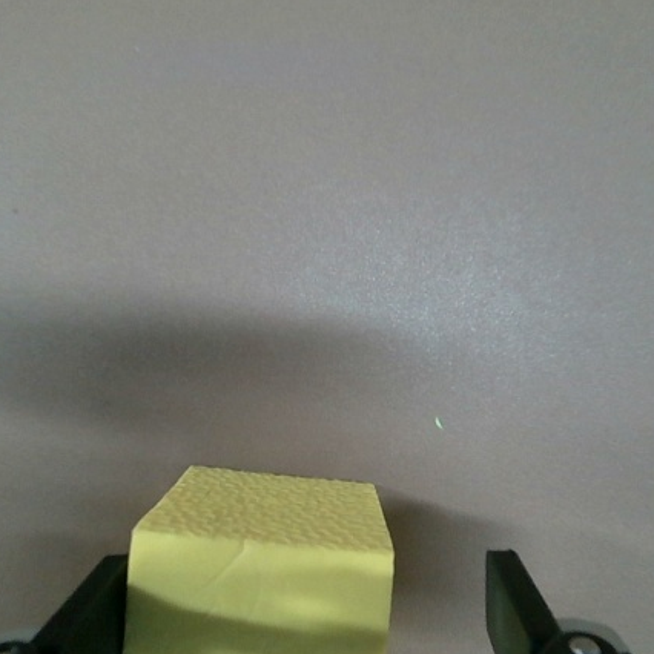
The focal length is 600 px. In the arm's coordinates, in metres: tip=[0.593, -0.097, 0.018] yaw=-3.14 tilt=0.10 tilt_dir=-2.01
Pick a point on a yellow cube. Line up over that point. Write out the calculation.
Yellow cube: pixel (261, 579)
Spot straight below the gripper: (312, 561)
Error right in the picture ≈ -0.010 m
Error up in the picture ≈ 0.010 m, ignoring height (the point only appears below the landing spot because of the viewpoint)
Picture right, in the arm's axes = (cos(yaw), sin(yaw)) = (cos(-3.14), sin(-3.14)) = (-1.000, -0.002)
Picture up, in the arm's axes = (-sin(yaw), cos(yaw)) = (0.002, -1.000)
Move = error right × picture right + error up × picture up = -0.010 × (-1.000, -0.002) + 0.010 × (0.002, -1.000) = (0.010, -0.010) m
Target = tip + move = (0.593, -0.097) + (0.010, -0.010) = (0.603, -0.107) m
Distance to move = √(0.010² + (-0.010)²) = 0.014 m
Lined up before moving (within 0.02 m)? 0.014 < 0.02, so yes
